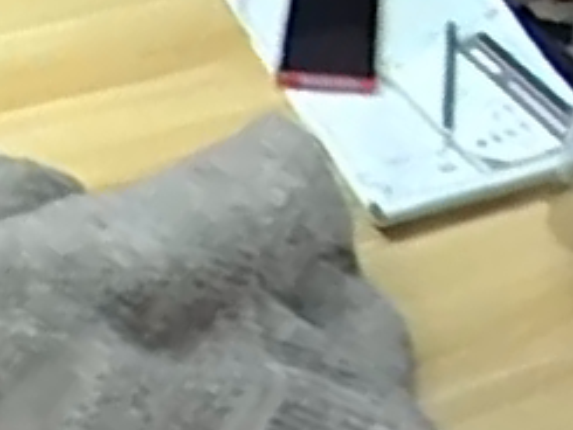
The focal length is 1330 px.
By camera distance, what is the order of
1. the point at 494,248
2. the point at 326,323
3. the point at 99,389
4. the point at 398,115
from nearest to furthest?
the point at 99,389, the point at 326,323, the point at 494,248, the point at 398,115

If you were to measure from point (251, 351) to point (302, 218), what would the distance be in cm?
10.7

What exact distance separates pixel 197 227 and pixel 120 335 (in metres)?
0.084

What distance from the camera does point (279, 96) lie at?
0.995m

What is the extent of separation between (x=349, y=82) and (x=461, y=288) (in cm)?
21.0

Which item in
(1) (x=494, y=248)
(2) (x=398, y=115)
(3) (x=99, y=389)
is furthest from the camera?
(2) (x=398, y=115)

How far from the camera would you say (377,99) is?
985 mm

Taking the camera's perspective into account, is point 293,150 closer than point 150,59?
Yes

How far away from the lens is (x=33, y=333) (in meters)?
0.622

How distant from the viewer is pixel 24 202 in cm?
81.4

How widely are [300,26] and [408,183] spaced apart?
0.588 ft

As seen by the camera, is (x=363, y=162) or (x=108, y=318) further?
(x=363, y=162)

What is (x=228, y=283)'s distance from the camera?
2.362 ft

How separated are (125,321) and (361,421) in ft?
0.432

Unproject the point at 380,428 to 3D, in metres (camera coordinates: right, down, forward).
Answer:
(0.048, 0.110, 0.682)

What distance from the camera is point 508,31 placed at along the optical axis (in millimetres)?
1037

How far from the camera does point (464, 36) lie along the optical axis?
103.1 cm

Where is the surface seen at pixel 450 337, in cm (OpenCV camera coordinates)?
(10.3, 7.7, 83.2)

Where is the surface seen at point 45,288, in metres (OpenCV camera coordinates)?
(-0.113, 0.035, 0.636)

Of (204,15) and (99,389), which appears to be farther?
(204,15)

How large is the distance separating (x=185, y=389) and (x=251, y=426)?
3.8 cm

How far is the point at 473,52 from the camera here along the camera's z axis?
102.3 cm

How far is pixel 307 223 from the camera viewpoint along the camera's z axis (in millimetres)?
792
